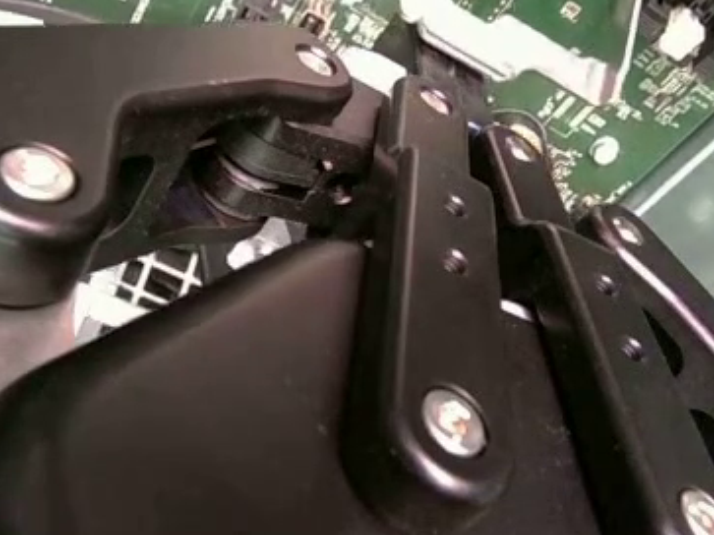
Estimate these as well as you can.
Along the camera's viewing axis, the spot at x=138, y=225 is 10 cm out.
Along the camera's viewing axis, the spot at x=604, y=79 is 19 cm out.
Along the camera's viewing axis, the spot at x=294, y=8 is 19 cm out.
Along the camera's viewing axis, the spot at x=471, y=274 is 9 cm out.
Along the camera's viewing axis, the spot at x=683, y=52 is 17 cm out.
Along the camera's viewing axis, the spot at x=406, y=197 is 10 cm out.
